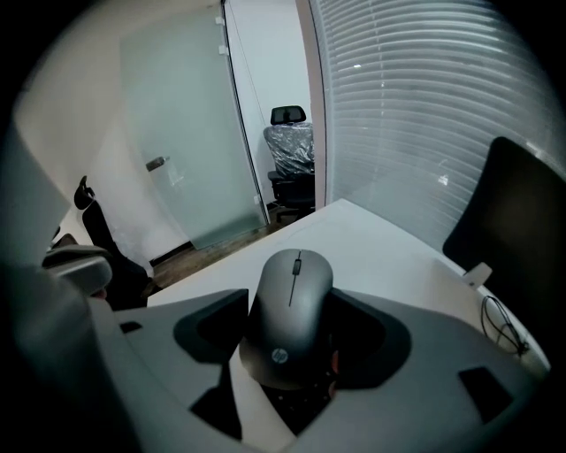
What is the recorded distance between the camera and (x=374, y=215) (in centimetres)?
34.4

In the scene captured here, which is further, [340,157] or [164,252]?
[164,252]

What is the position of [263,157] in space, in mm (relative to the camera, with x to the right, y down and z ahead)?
(-256, -793, 1442)

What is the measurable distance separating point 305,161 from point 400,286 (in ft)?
4.27

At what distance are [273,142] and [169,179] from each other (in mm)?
1008

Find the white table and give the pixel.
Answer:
[381,248]

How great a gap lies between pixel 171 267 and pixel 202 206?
2.780ft

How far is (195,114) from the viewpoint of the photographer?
73.8 cm

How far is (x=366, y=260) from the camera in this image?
0.792 feet

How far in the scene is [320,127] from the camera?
1.145ft

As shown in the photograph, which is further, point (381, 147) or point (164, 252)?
point (164, 252)

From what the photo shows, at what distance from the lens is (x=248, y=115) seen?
1116 mm

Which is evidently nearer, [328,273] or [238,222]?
[328,273]

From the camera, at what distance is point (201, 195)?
3.679 ft

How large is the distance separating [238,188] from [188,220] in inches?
24.12

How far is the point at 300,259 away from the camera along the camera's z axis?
0.10 meters

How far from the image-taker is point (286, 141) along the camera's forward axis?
116.3 centimetres

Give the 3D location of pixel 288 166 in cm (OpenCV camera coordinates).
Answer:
(2.7, -58.5, 125.0)

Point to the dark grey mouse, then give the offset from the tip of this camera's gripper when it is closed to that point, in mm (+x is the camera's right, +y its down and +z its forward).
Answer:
(286, 310), offset (8, 2, -28)
